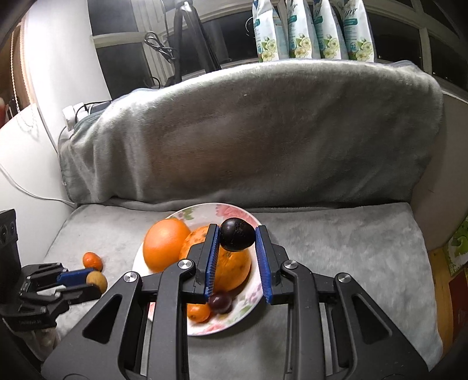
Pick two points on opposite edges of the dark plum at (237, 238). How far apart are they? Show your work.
Actual size ≈ 2.6 cm
Endpoints: (237, 217), (237, 252)
Size in the image = 252 − 217 = 35 px
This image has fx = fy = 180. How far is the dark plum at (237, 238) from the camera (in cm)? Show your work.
Depth = focal length × actual size / size in the image = 180 × 2.6 / 35 = 13.4 cm
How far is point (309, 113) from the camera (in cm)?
16.9
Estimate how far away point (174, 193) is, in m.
0.301
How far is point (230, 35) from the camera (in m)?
0.822
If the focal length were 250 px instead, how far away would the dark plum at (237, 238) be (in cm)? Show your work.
Depth = focal length × actual size / size in the image = 250 × 2.6 / 35 = 18.6 cm
